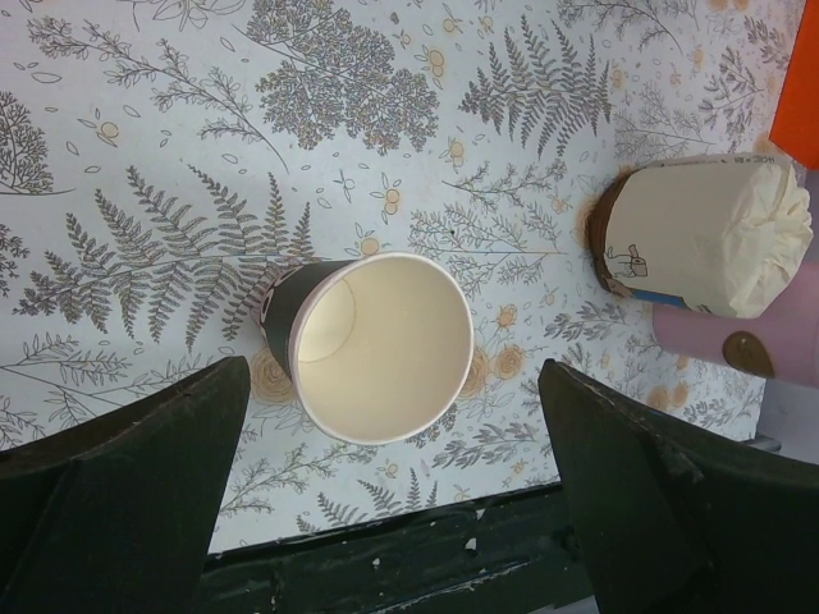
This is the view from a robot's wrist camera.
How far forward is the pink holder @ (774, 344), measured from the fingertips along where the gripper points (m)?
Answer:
0.158 metres forward.
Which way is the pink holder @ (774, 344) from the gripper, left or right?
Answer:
Right, no doubt.
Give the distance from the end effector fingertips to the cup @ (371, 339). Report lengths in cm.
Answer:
The gap is 16.1 centimetres.
